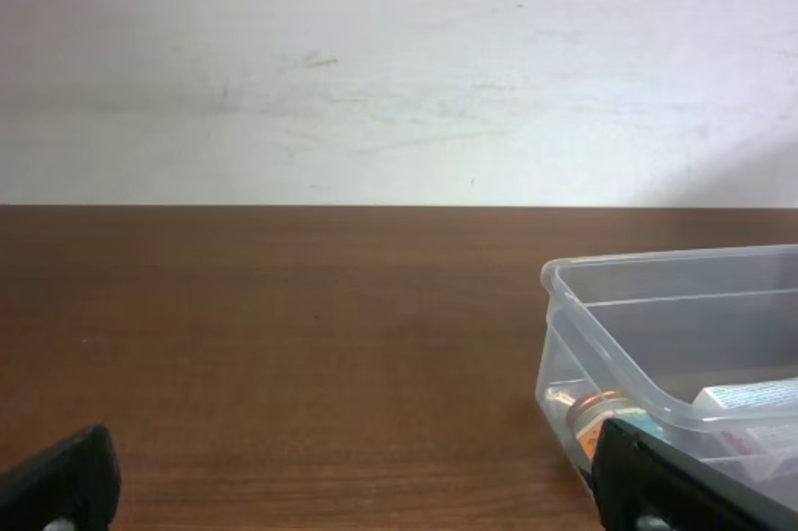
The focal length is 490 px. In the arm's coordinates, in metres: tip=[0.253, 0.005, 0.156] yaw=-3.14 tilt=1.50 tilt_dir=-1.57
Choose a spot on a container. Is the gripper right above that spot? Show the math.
Container: pixel (672, 323)
Going straight down, the gripper lands: below the image
Error right in the image ≈ 0.214 m
Error up in the image ≈ 0.207 m
Image right, in the arm's axes = (cos(yaw), sin(yaw)) = (cos(-3.14), sin(-3.14)) = (-1.000, -0.002)
Image up, in the arm's axes = (-sin(yaw), cos(yaw)) = (0.002, -1.000)
Move = error right · image right + error up · image up = 0.214 · (-1.000, -0.002) + 0.207 · (0.002, -1.000) = (-0.214, -0.207) m
Goal = tip + move = (0.253, 0.005) + (-0.214, -0.207) = (0.039, -0.202) m
Distance to move = √((-0.214)² + (-0.207)²) = 0.298 m
Lined up (within 0.02 m)? 0.298 ≥ 0.02, so no
